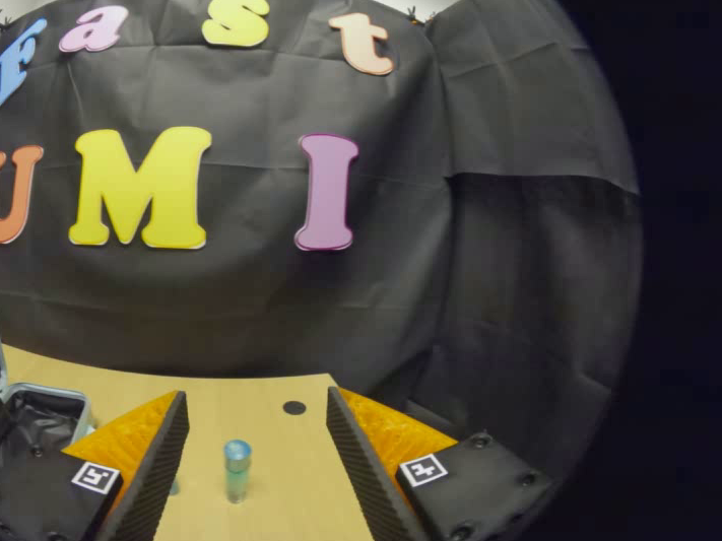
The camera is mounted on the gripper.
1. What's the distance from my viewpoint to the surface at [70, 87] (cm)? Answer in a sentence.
The surface at [70, 87] appears at a camera distance of 42 centimeters.
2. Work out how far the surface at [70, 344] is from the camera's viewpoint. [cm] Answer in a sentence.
Seen from the camera, the surface at [70, 344] lies at a depth of 54 centimeters.
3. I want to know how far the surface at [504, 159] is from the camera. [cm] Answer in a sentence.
The surface at [504, 159] sits 86 centimeters from the camera.
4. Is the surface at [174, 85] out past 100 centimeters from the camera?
no
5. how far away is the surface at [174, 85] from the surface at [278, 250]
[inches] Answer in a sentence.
The vector from the surface at [278, 250] to the surface at [174, 85] has a length of 21 inches.
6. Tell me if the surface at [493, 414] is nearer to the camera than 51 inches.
yes
